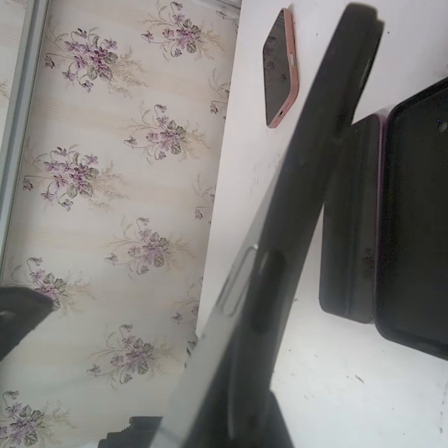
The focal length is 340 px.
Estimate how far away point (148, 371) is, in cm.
72.8
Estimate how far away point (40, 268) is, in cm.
66.8
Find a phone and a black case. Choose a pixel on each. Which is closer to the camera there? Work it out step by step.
Phone: at (282, 87), depth: about 44.0 cm
Black case: at (420, 294), depth: about 20.6 cm
Compare the depths: 20.6 < 44.0
Closer to the camera: black case
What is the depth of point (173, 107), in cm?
76.0
